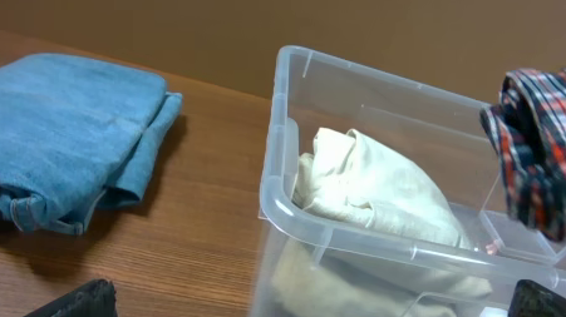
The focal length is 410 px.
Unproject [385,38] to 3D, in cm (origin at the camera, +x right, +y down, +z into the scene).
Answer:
(14.5, -16.9, 56.1)

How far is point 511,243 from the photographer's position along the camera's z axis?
0.448m

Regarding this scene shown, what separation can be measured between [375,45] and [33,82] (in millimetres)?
412

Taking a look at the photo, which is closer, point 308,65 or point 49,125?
point 49,125

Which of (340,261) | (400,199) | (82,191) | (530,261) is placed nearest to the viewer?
(340,261)

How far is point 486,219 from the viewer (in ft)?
1.570

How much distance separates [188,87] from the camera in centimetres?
57.6

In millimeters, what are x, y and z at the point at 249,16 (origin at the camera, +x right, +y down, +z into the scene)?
(-44, -190, 551)

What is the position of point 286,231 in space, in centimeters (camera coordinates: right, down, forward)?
(0.2, 3.3, 18.7)

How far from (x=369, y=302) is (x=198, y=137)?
310mm

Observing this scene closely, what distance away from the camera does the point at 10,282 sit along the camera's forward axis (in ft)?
0.888

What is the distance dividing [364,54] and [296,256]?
1.429 ft

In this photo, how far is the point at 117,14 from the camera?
553 mm

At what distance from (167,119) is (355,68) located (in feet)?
0.653

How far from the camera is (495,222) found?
47.7cm

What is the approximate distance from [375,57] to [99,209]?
412 mm

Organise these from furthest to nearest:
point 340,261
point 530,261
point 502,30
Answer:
1. point 502,30
2. point 530,261
3. point 340,261

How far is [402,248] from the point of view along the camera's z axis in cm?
18.6

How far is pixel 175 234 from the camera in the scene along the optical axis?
33.9 cm

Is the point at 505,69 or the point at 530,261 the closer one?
the point at 530,261

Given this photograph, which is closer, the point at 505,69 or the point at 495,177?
the point at 495,177

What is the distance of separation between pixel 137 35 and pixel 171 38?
4.5 centimetres

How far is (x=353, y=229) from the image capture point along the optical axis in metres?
0.190
